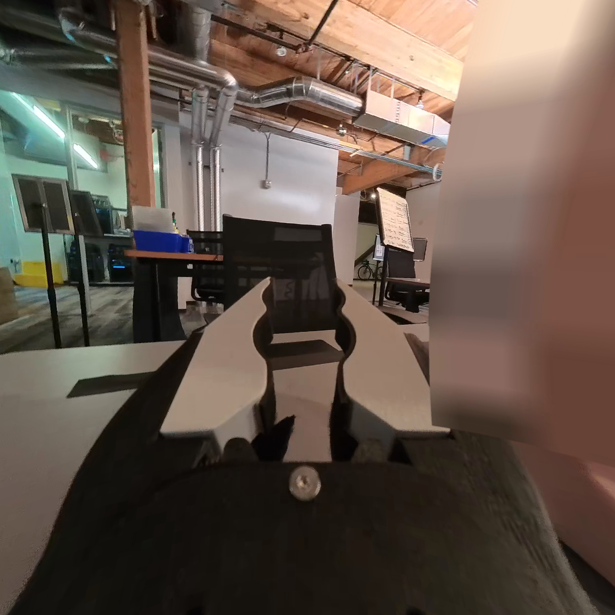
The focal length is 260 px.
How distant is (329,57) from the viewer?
11.034 ft

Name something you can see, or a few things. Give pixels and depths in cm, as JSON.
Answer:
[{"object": "table", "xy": [66, 432], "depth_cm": 23.5}, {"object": "whiteboard", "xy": [396, 223], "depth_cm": 131.8}, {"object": "black tape rectangle", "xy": [106, 384], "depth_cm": 32.2}]

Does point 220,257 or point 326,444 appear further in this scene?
point 220,257

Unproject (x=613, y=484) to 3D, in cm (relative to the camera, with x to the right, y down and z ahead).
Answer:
(16.5, 9.5, 13.9)

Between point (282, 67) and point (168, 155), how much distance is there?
6.477ft

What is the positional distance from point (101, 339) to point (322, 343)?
2.771 m

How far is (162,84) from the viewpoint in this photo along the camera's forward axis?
3124 mm

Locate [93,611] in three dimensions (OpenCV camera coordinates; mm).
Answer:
(-30, 43, 36)

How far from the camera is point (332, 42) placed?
2663 mm

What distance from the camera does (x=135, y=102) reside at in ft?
6.679

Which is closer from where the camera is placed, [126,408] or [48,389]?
[126,408]

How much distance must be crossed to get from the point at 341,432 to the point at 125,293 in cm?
580.6

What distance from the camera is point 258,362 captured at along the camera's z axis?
8.2 centimetres

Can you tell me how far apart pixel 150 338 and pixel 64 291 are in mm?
4142

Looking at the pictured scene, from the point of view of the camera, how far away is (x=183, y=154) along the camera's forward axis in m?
3.770

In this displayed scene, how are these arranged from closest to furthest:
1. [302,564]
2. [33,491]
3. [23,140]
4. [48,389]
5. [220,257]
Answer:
[302,564], [33,491], [48,389], [220,257], [23,140]

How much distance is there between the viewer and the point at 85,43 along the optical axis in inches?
80.76

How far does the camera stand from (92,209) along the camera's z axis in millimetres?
1750
